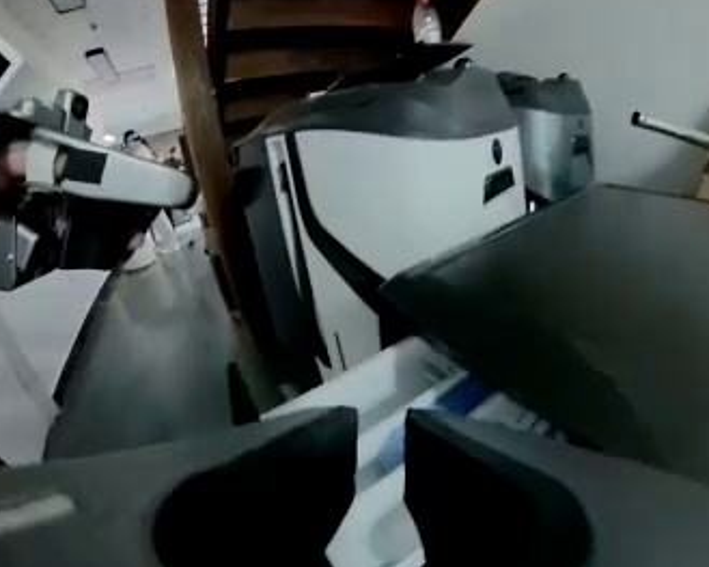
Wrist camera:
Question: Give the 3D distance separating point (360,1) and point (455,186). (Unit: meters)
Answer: ~1.35 m

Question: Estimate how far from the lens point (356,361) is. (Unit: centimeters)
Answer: ~75 cm

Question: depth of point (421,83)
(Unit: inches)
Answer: ~19 in

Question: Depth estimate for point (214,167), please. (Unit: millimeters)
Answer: ~1367 mm

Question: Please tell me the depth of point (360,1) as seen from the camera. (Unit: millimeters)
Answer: ~1193 mm

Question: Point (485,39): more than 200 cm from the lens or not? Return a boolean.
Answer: false

